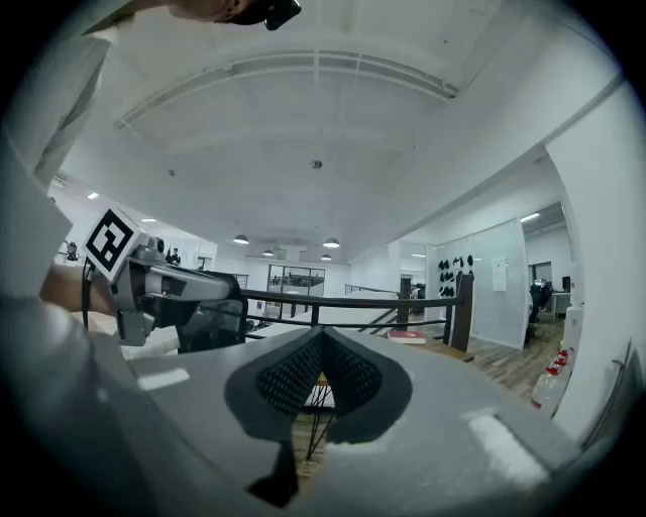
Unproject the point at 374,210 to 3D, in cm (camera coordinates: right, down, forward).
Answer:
(143.5, -117.4, 397.9)

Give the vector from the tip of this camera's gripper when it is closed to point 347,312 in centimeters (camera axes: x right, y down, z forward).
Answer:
(47.1, 104.7, 259.2)

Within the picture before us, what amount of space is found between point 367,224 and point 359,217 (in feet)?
1.299

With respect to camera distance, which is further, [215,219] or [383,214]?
[215,219]

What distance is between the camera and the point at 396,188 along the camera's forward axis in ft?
9.356

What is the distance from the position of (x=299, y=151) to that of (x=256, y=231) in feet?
12.718

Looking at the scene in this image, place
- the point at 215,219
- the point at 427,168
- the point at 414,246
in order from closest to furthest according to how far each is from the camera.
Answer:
the point at 427,168 → the point at 414,246 → the point at 215,219

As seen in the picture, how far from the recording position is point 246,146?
2.415 metres

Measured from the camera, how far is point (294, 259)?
6614mm

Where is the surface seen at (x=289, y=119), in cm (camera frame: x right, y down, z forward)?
(-54.4, -217.2, 197.9)

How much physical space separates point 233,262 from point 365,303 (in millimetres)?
6529

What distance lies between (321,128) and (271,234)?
4494 mm

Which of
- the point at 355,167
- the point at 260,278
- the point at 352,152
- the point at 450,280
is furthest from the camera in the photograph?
the point at 260,278

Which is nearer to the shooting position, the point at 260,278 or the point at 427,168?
the point at 427,168

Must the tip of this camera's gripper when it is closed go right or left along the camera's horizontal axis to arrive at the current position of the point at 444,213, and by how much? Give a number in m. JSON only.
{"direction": "right", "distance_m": 1.710}

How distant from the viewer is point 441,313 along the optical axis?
310.8 cm

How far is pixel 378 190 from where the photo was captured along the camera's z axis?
3527mm

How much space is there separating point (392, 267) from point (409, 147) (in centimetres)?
273.0

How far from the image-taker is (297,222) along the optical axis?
5114 millimetres

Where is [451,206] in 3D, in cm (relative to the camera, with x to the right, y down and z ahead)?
(164.2, -59.6, 155.5)

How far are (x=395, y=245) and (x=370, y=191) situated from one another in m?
1.548

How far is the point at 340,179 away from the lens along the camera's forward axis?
3.266 meters

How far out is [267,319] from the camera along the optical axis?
1203mm

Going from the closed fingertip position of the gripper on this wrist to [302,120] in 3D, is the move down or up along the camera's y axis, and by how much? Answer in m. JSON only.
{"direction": "up", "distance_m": 2.203}

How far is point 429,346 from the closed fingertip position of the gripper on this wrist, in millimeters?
1202

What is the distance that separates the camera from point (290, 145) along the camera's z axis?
246.4 centimetres

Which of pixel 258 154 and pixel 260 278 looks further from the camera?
pixel 260 278
